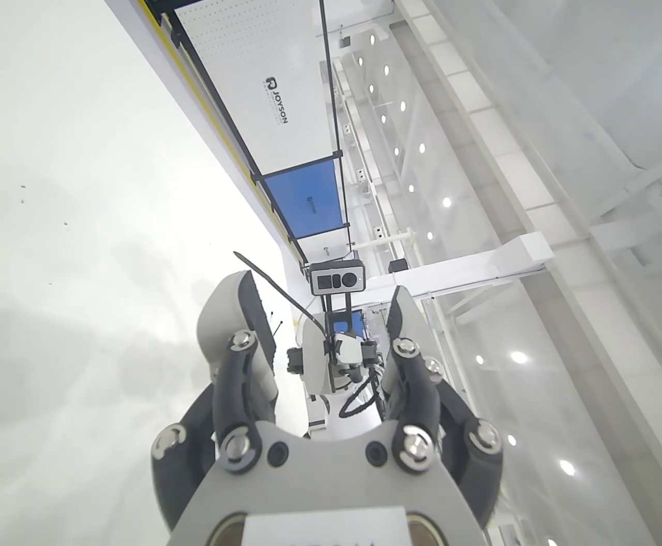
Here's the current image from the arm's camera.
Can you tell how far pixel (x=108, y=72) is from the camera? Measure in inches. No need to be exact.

Pixel (x=108, y=72) sits about 9 in away.

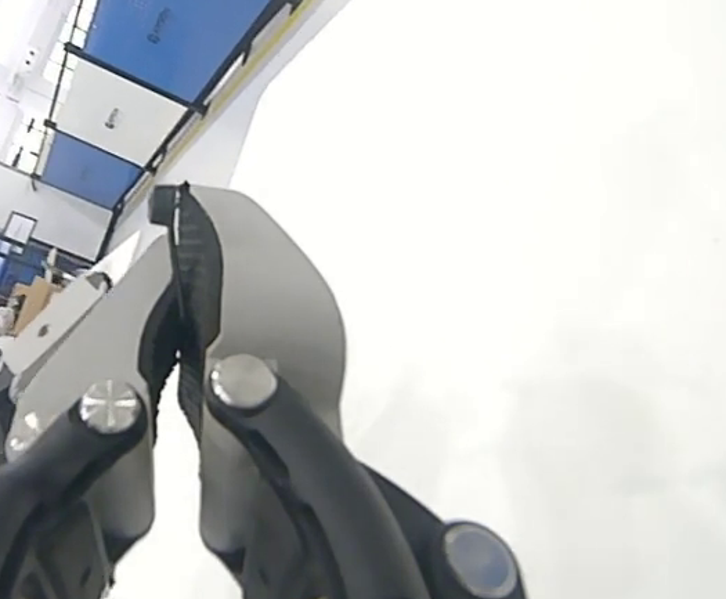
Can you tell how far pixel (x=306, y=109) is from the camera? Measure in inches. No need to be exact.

Pixel (x=306, y=109) sits about 23 in away.

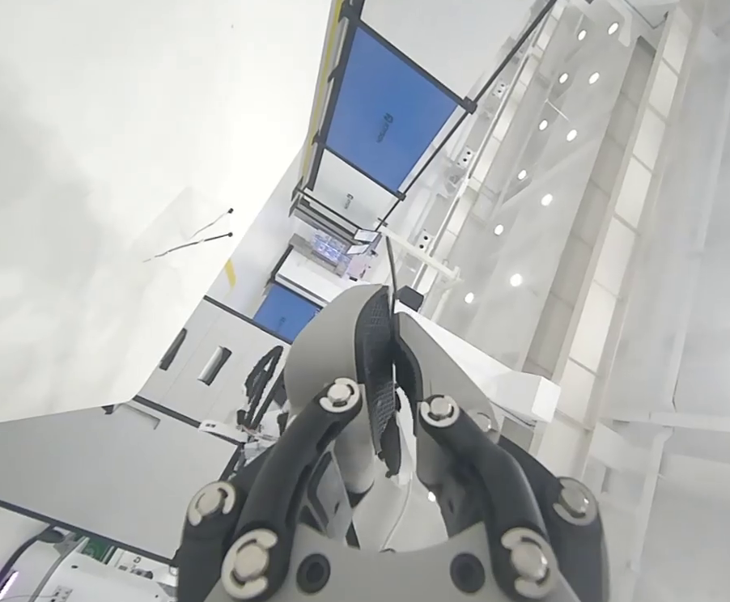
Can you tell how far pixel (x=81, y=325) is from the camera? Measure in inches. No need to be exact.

Pixel (x=81, y=325) sits about 14 in away.

